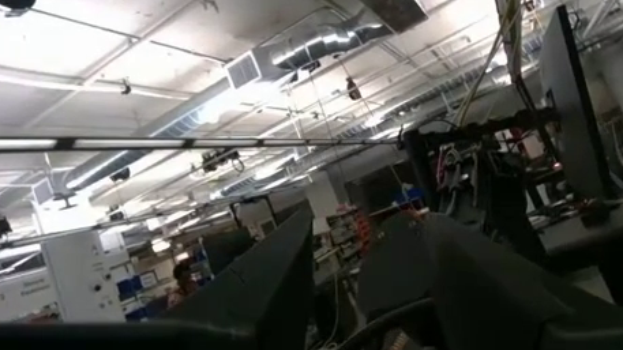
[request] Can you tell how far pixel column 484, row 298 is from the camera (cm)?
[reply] 7.3cm.
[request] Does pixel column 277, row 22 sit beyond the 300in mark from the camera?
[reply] No.
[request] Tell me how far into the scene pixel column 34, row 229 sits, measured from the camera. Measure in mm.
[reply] 4707mm.
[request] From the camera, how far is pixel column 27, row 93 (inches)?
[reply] 135.0in.
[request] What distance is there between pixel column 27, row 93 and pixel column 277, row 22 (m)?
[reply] 2.042m.
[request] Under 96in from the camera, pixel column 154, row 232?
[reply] No.
